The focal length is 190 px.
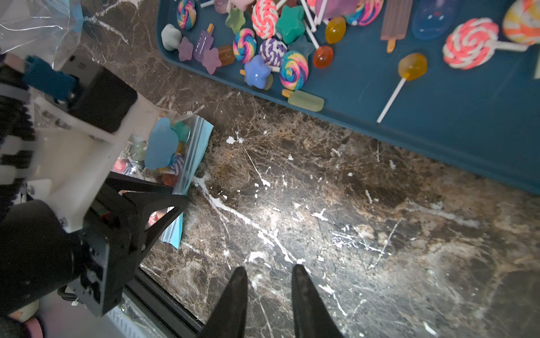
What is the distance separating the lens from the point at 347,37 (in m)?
0.139

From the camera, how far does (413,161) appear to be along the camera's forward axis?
134 mm

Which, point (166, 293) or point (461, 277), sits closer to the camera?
point (461, 277)

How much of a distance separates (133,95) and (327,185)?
0.153 m

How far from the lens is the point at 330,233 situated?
0.533 feet

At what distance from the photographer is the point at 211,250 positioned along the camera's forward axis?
22.1cm

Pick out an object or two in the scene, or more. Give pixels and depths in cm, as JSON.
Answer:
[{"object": "blue tray", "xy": [438, 117], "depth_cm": 12.2}]

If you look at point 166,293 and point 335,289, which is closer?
point 335,289

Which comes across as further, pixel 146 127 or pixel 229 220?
pixel 229 220

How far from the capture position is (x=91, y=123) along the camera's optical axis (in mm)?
110

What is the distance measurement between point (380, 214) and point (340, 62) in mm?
112

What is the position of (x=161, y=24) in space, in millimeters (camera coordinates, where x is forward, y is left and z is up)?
(208, 119, 147)

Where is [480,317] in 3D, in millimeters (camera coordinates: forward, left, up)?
(126, -142, -93)

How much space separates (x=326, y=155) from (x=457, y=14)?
10.9 cm

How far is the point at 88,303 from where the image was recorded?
134 millimetres

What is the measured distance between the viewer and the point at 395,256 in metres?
0.144

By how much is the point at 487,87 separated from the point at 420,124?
0.036m

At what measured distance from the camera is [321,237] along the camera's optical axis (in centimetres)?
16.6
